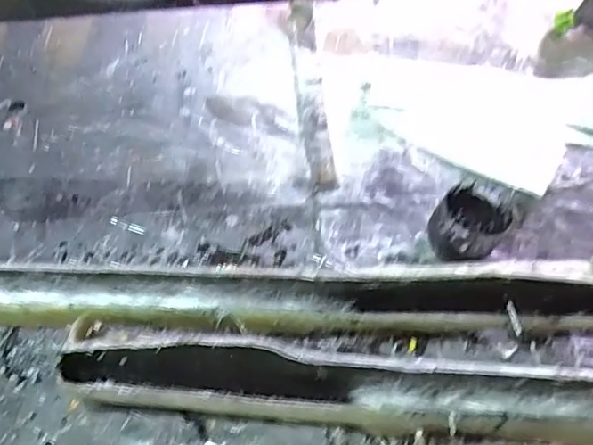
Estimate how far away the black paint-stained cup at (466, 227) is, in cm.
60.9
